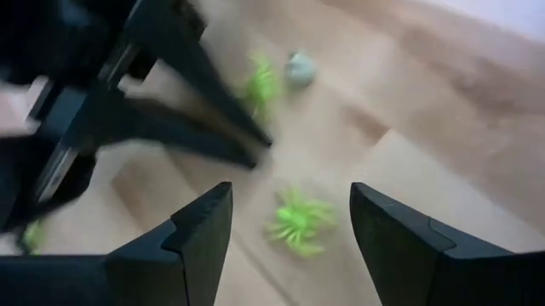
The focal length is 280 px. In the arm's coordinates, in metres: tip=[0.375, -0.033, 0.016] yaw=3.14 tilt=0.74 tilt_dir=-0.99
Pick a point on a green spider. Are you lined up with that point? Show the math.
Green spider: at (305, 213)
Where the gripper would land if it went straight down: (312, 200)
Offset right in the image: about -0.004 m
Offset up in the image: about -0.006 m
Image right, in the arm's axes = (cos(yaw), sin(yaw)) = (cos(3.14), sin(3.14)) = (-1.000, 0.002)
Image up, in the arm's axes = (-sin(yaw), cos(yaw)) = (-0.002, -1.000)
Move = offset right * image right + offset up * image up = -0.004 * (-1.000, 0.002) + (-0.006) * (-0.002, -1.000) = (0.004, 0.006) m
New position = tip + move = (0.375, -0.033) + (0.004, 0.006) = (0.379, -0.027) m
Length of the move = sqrt(0.004^2 + 0.006^2) = 0.007 m
Lined up (within 0.02 m)? 0.007 < 0.02, so yes
